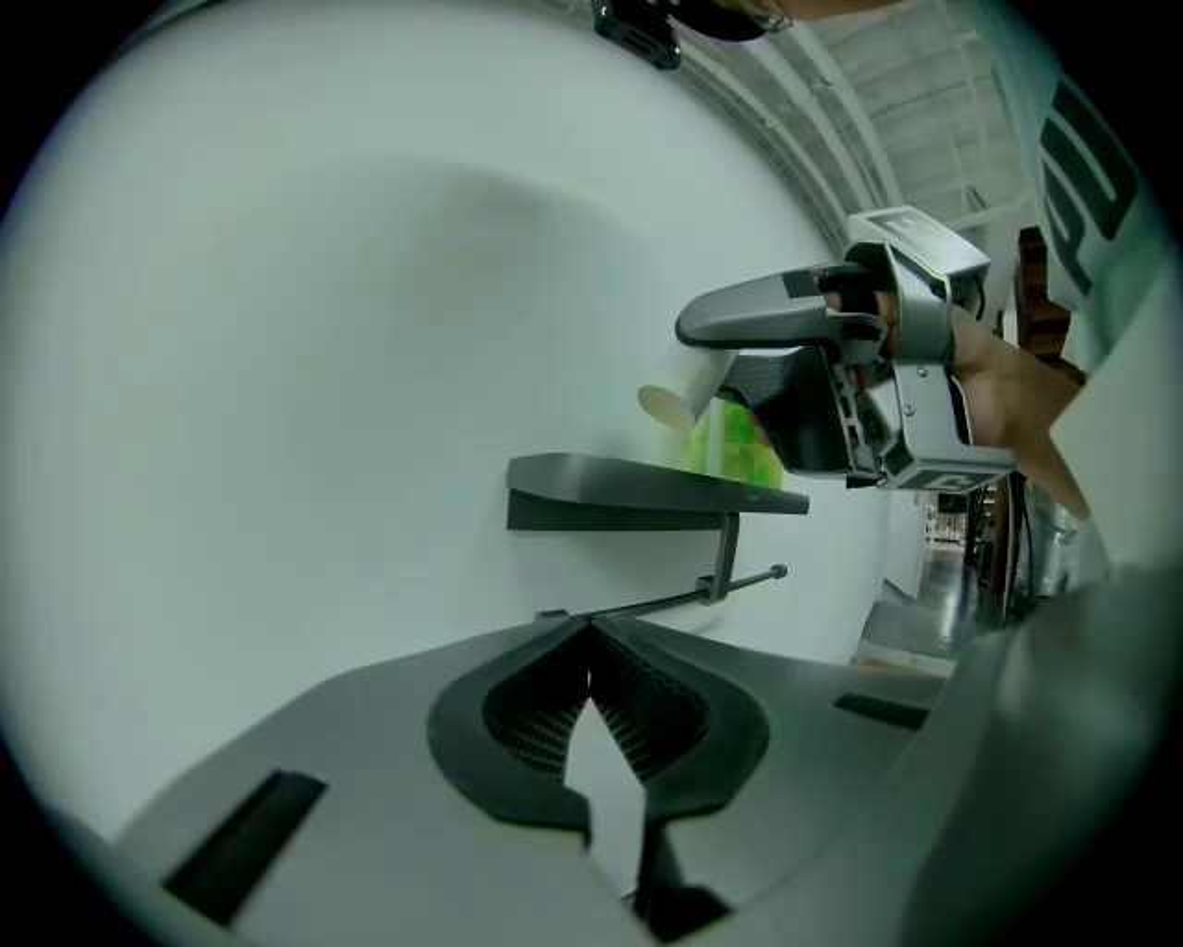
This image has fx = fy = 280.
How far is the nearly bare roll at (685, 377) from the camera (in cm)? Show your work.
Real size ≈ 3.6 cm
Opposite edges: (660, 359), (711, 396)
Size in pixels = √((711 - 660)² + (396 - 359)²) = 63 px
Distance from the camera = focal length · real size / size in pixels = 280 · 3.6 / 63 = 16.0 cm
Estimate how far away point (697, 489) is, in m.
0.146
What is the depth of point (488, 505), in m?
0.184
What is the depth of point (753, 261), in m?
0.419
